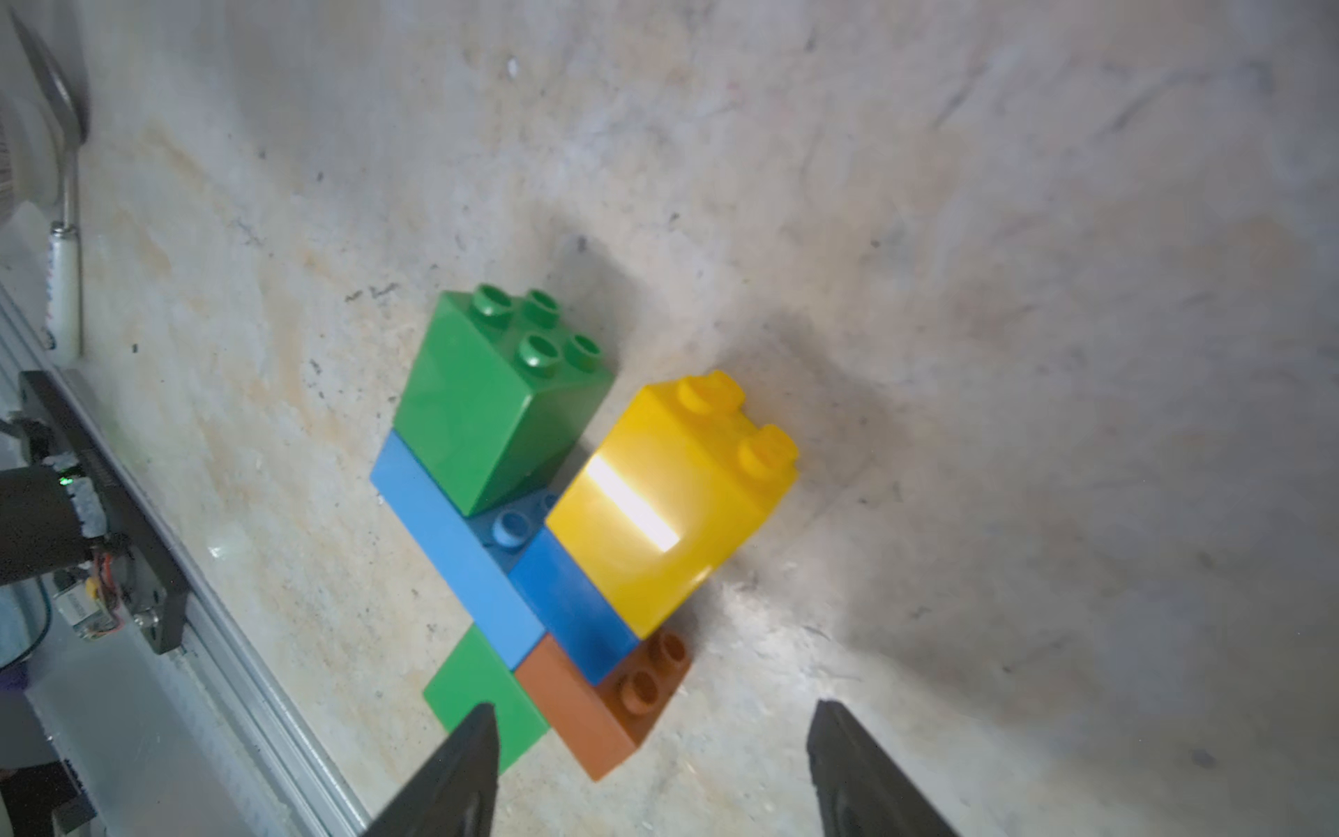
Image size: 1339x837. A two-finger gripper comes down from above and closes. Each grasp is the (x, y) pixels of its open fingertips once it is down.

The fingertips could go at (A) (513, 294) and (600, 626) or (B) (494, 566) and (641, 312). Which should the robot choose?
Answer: B

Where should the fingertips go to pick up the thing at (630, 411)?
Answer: [[665, 333], [846, 504]]

